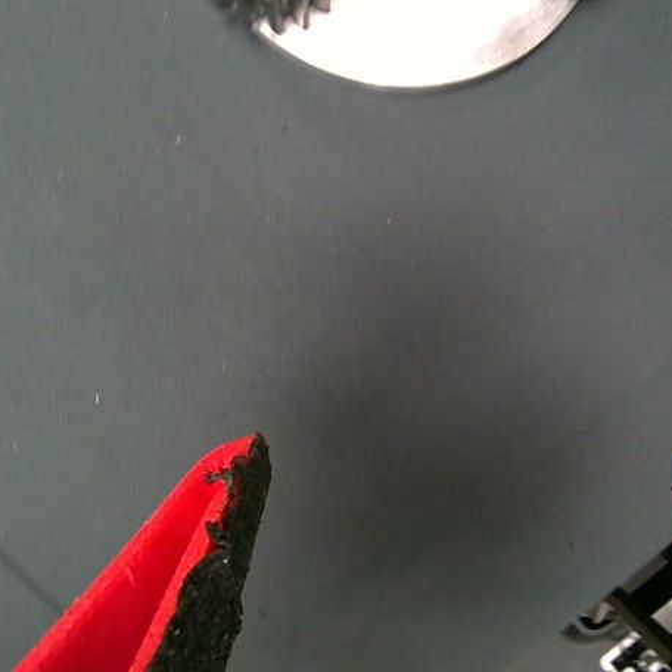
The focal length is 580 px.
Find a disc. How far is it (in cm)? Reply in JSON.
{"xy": [411, 31], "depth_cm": 17.3}
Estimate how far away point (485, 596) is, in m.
0.21
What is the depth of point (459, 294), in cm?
19.2
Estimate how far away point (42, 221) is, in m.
0.16
